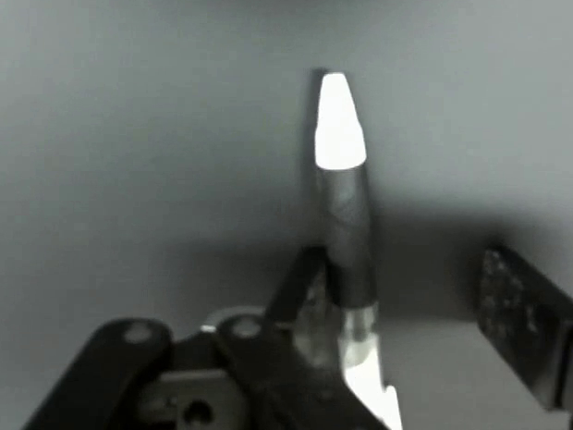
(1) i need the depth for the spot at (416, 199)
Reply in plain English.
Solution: Estimated at 0.159 m.
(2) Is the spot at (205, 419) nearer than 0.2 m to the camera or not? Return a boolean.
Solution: True
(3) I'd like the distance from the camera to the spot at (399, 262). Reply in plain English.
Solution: The spot at (399, 262) sits about 0.166 m away.
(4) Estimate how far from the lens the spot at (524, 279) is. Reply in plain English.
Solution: It's 0.147 m away.
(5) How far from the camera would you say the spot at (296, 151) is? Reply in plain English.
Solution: 0.153 m, roughly.
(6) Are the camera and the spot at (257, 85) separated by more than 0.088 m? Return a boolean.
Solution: True
